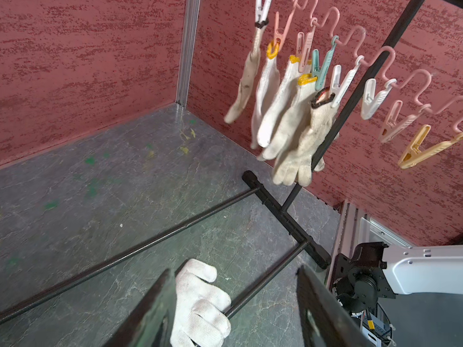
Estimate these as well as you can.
For a person facing the camera, which one is on their right, the dirty cream glove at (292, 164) or the white clothespin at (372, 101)?
=> the dirty cream glove
Would a leftward swipe starting at the white clothespin, as seen by the camera, head toward the dirty cream glove?
=> yes
If you spun the picture half a turn, which of the dirty cream glove or the white clothespin would sit higher in the frame?
=> the dirty cream glove
